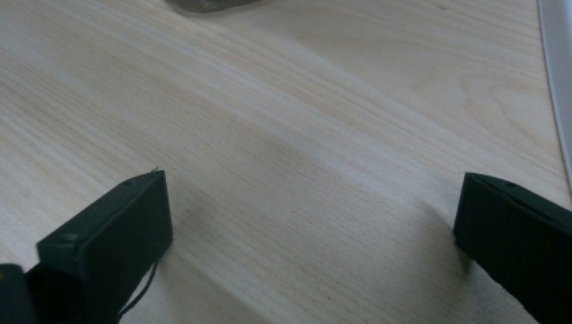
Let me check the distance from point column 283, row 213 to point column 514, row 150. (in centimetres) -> 9.2
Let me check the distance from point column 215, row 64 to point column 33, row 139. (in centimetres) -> 7.8
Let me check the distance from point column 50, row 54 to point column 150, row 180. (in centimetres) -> 11.1
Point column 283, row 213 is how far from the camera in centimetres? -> 10.0
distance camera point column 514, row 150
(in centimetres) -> 11.2
